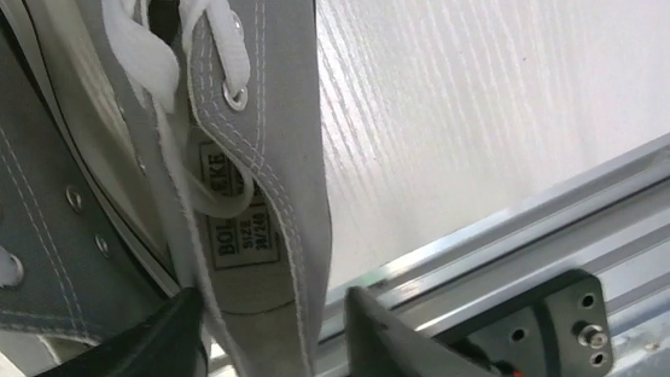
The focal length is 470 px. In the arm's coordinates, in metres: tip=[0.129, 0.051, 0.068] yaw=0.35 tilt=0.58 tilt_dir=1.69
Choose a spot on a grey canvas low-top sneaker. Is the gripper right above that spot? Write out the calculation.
Grey canvas low-top sneaker: pixel (260, 179)
Where the gripper would land: (257, 249)
Gap right in the picture ≈ -0.004 m
Gap up in the picture ≈ 0.038 m
Picture right, in the arm's axes = (cos(yaw), sin(yaw)) = (cos(0.35), sin(0.35)) = (0.939, 0.343)
Picture up, in the arm's axes = (-sin(yaw), cos(yaw)) = (-0.343, 0.939)
Move = gap right × picture right + gap up × picture up = -0.004 × (0.939, 0.343) + 0.038 × (-0.343, 0.939) = (-0.017, 0.034) m
Goal = tip + move = (0.129, 0.051) + (-0.017, 0.034) = (0.112, 0.085) m
Length of the move = √((-0.017)² + 0.034²) = 0.038 m
Lined up (within 0.02 m)? 0.038 ≥ 0.02, so no
